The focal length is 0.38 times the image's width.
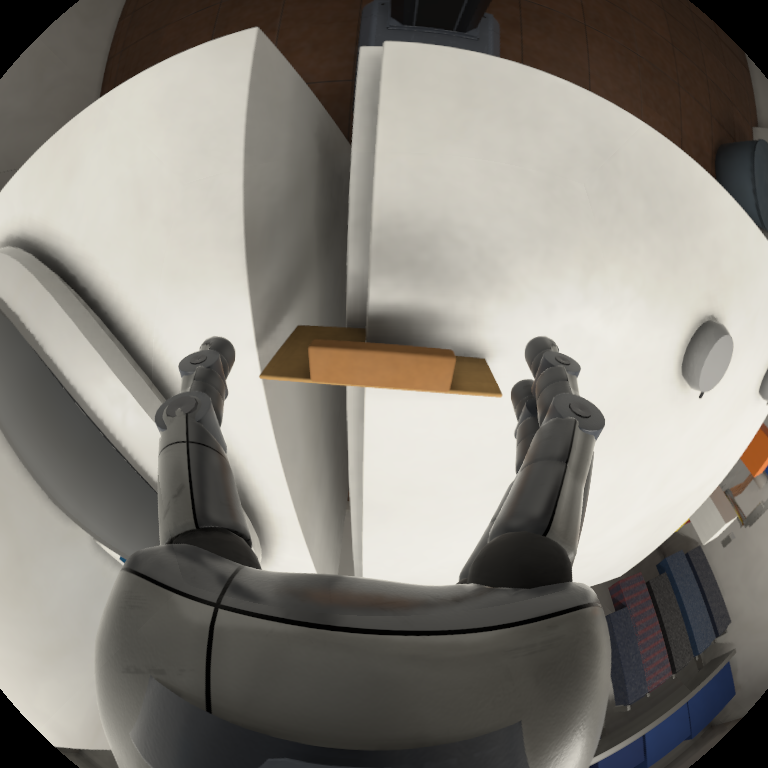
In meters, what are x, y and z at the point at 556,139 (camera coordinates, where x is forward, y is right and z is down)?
(0.121, 0.111, -0.158)

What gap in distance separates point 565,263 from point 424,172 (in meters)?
0.114

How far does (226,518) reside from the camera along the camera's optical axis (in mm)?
52

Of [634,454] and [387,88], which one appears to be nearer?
[387,88]

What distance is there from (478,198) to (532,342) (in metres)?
0.102

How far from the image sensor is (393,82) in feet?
0.361

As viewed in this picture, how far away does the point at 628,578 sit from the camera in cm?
103.4

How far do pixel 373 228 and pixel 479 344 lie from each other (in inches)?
4.32

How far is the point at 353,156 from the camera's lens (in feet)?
0.554

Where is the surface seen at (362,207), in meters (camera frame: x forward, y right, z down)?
(0.191, -0.016, -0.130)

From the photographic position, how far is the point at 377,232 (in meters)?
0.167

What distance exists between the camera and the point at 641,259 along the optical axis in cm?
15.6

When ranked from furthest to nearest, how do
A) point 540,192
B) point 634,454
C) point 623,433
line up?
1. point 634,454
2. point 623,433
3. point 540,192

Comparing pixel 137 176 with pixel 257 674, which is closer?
pixel 257 674

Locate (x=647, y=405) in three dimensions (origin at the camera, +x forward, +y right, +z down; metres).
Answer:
(0.234, 0.290, 0.024)

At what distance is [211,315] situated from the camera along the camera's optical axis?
18.7cm

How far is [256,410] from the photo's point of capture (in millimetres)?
235

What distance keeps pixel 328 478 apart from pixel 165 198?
1.741 ft

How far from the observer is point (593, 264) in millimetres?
166

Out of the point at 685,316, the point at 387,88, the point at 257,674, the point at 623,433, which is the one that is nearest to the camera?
the point at 257,674

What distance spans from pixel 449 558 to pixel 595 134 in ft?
1.766

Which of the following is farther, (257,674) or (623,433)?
(623,433)

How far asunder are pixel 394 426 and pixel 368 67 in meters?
0.296
